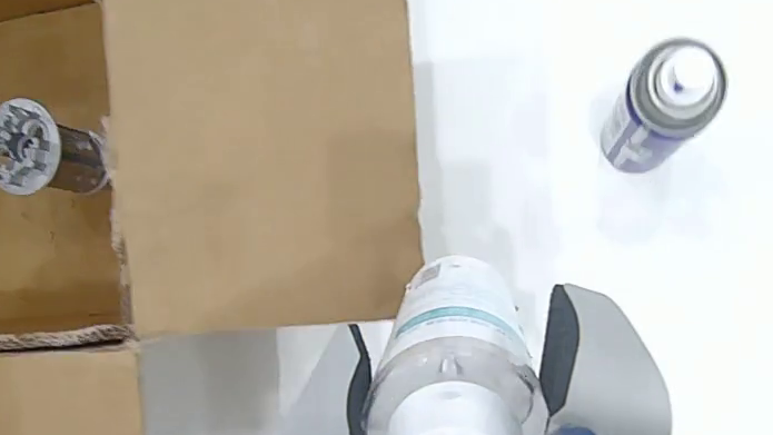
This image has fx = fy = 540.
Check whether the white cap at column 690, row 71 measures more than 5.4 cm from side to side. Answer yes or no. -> no
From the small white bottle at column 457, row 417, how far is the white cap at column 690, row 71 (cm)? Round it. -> approx. 22 cm
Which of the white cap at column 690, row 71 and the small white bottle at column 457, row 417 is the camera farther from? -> the white cap
